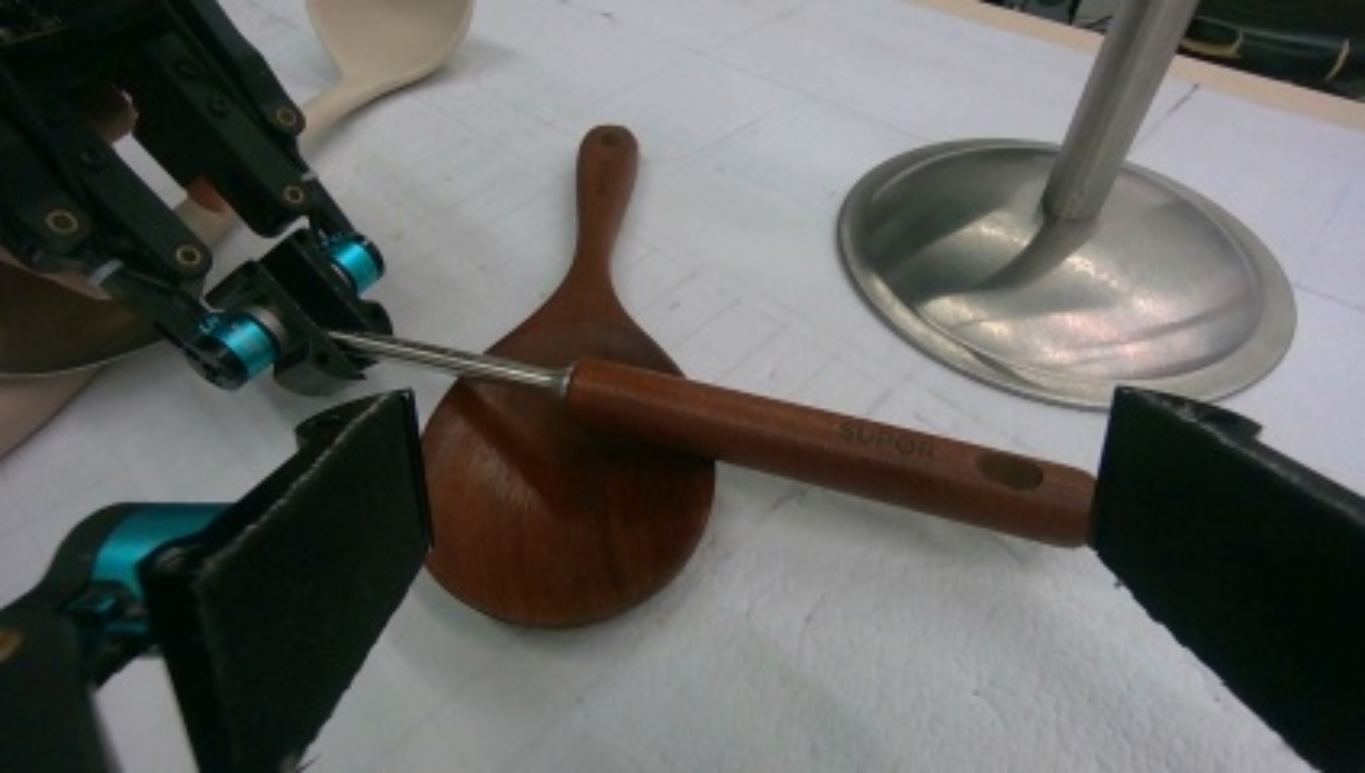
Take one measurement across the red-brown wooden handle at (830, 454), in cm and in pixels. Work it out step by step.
Actual size ≈ 1.6 cm
Opposite edges: (823, 484), (840, 415)
Size in pixels = √((840 - 823)² + (484 - 415)²) = 71 px
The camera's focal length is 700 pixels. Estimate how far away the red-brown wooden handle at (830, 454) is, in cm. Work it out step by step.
Distance from the camera = focal length × actual size / size in pixels = 700 × 1.6 / 71 = 15.8 cm
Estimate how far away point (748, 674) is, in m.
0.151
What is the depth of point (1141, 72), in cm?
19.6
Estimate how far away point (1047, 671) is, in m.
0.150
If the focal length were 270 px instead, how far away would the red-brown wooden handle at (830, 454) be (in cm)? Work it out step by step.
Distance from the camera = focal length × actual size / size in pixels = 270 × 1.6 / 71 = 6.1 cm
